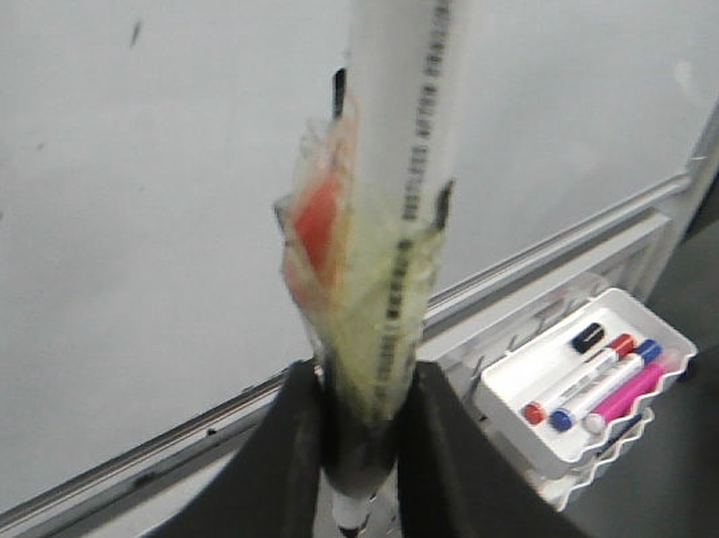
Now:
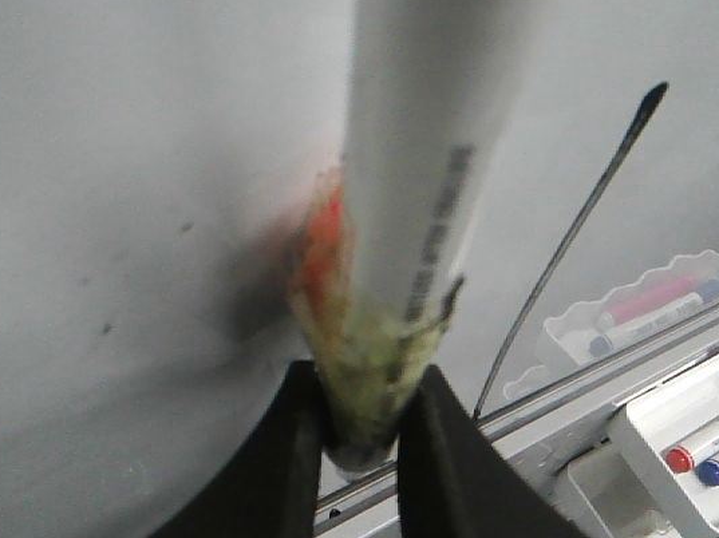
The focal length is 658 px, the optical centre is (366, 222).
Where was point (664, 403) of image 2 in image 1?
[516, 371]
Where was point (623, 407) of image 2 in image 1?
[480, 377]
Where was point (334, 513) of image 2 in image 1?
[216, 456]
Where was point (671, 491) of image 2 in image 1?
[531, 440]
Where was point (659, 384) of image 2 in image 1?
[507, 352]
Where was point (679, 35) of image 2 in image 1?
[342, 28]
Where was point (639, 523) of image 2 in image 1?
hidden
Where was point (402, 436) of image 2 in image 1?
on the gripper
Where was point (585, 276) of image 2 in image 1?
hidden
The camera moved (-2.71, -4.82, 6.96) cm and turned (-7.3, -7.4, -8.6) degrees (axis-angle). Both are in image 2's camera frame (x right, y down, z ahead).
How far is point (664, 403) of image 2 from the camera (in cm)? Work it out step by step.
Match in image 1: (516, 371)
Lens distortion: small
With the camera's turn undone = (516, 371) rotated by (7.3, 7.4, 8.6) degrees = (585, 316)
Parallax in y = 316 - 403 = -87 px
Pixels from centre = 316 - 222 = 94 px
Depth = (focal length * move down - pixels from centre * move ahead) / parallax = (658 * (-4.82) - 94 * 6.96) / (-87) = (-3171.56 - 654.24) / (-87) = -3825.8 / (-87) = 44.0 cm
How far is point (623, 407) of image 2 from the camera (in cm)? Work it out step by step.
Match in image 1: (480, 377)
Lens distortion: small
With the camera's turn undone = (480, 377) rotated by (7.3, 7.4, 8.6) degrees = (547, 316)
Parallax in y = 316 - 407 = -91 px
Pixels from centre = 316 - 222 = 94 px
Depth = (focal length * move down - pixels from centre * move ahead) / parallax = (658 * (-4.82) - 94 * 6.96) / (-91) = (-3171.56 - 654.24) / (-91) = -3825.8 / (-91) = 42.0 cm
